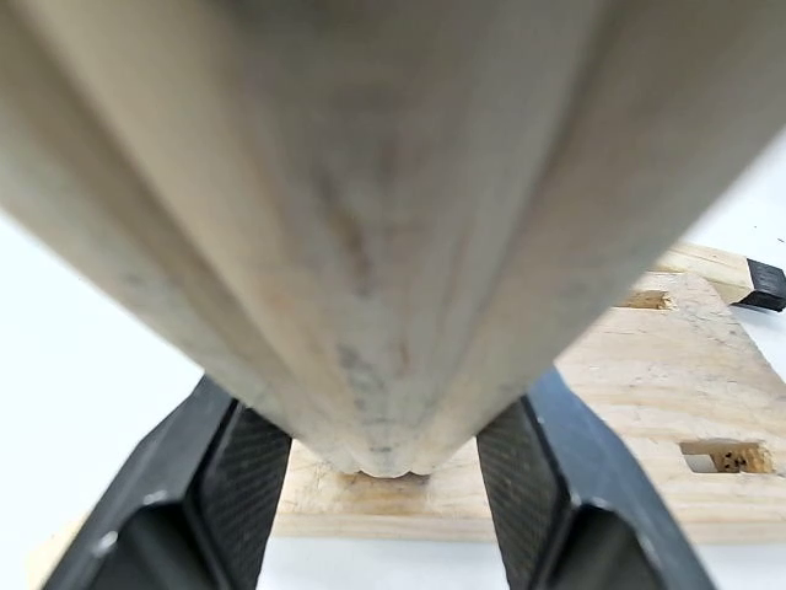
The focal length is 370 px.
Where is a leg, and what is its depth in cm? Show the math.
Position in the image: (370, 221)
Endpoints: (39, 238), (678, 238)
Apparent span = 678 - 39 = 639 px
Actual span ≈ 6.2 cm
Depth = focal length · actual span / apparent span = 370 · 6.2 / 639 = 3.6 cm
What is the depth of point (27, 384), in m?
0.17
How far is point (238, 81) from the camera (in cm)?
2.5
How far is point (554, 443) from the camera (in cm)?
5.6
